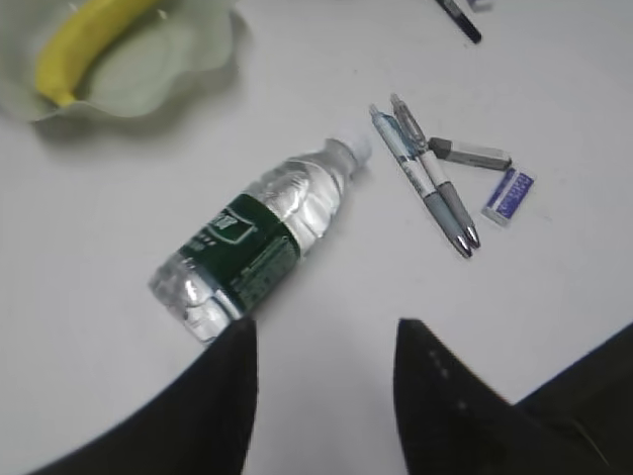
Q: how far pixel 128,402 from pixel 423,375
Report lengths in cm.
A: 27.1 cm
Q: I want the depth gap: how far behind pixel 423,375 is pixel 19,125, in cm?
A: 30.2 cm
Q: Tell me which of pixel 358,54 and pixel 130,253 sits nearer to the lens.
A: pixel 130,253
Q: what depth is pixel 128,402 at
Report lengths in cm.
A: 31.5 cm
Q: Of the two, pixel 91,27 and pixel 595,53, which is closest to the camera?
A: pixel 91,27
Q: What is the true 3D distance from pixel 19,125 to pixel 358,54, in cm?
A: 28.9 cm
